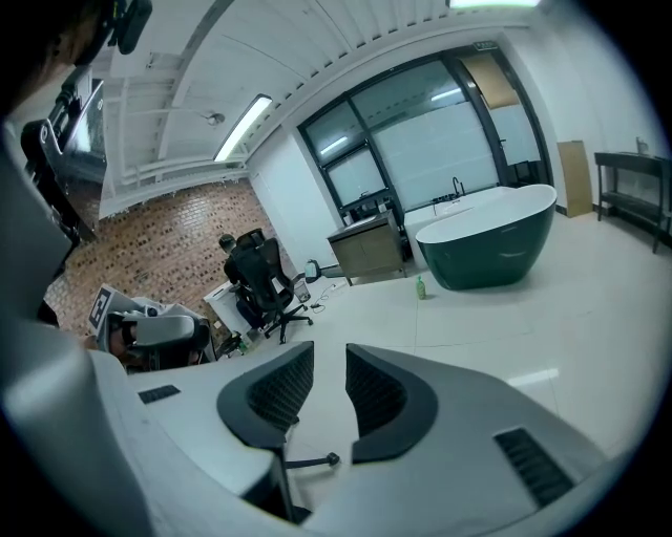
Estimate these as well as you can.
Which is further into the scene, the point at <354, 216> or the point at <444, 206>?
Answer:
the point at <354, 216>
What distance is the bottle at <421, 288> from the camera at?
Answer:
1.27 m
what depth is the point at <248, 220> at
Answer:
2.65 m
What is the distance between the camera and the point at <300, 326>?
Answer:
1.78 m
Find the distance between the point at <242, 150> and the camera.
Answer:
2.20 m
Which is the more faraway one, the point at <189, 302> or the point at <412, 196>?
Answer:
the point at <412, 196>
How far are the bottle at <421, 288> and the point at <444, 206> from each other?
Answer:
1.34 m
